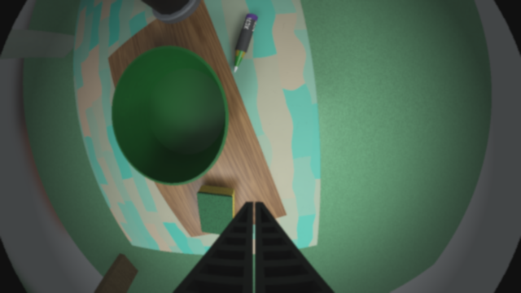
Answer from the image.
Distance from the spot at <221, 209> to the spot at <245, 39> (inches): 11
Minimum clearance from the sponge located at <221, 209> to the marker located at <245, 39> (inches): 8
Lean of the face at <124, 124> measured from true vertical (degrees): 12
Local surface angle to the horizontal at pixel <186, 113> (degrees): 0
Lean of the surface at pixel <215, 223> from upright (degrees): 90
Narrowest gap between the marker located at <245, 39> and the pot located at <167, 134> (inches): 1
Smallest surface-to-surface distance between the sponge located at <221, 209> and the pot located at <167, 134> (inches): 2
